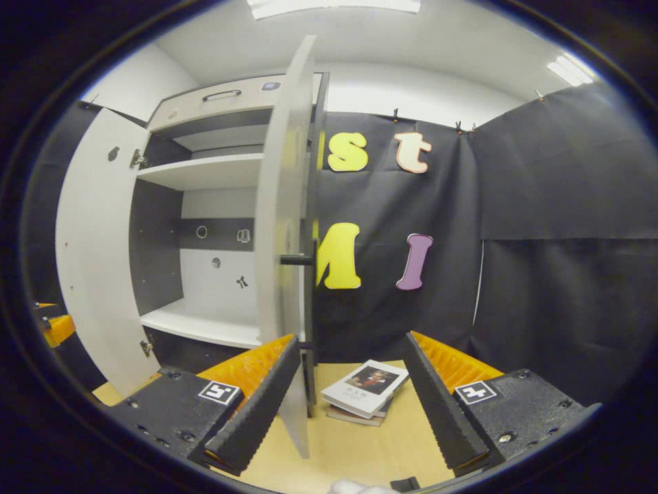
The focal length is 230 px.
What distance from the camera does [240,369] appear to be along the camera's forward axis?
0.307 ft

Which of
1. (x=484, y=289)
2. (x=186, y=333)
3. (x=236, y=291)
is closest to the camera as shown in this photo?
(x=186, y=333)

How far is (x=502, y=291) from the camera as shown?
28.64 inches

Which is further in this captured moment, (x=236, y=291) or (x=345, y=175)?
(x=345, y=175)

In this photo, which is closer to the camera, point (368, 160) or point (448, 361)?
point (448, 361)

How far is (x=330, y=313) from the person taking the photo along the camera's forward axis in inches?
36.99

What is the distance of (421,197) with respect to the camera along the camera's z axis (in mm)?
901

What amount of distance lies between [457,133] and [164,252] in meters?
1.443

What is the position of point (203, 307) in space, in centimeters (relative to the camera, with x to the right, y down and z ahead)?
(-42.4, 22.2, 62.4)

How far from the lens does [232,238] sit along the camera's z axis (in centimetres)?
66.0

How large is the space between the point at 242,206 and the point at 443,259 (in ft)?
2.818

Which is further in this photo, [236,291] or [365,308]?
[365,308]

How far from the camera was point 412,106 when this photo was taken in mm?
909

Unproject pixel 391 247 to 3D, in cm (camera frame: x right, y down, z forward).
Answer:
(26.5, 0.1, 91.2)

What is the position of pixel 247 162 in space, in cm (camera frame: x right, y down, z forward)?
(-18.3, -21.1, 42.9)

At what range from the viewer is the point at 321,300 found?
3.072 feet

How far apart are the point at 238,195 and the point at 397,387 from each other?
0.852 metres

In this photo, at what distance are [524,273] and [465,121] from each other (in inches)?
39.22

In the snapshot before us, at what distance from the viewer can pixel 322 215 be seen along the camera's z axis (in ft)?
3.039

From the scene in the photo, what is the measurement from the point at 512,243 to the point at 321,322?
93.7 centimetres

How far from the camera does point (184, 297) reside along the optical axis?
672mm

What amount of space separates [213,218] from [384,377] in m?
0.817

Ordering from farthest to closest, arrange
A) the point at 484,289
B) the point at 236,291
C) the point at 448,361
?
1. the point at 484,289
2. the point at 236,291
3. the point at 448,361
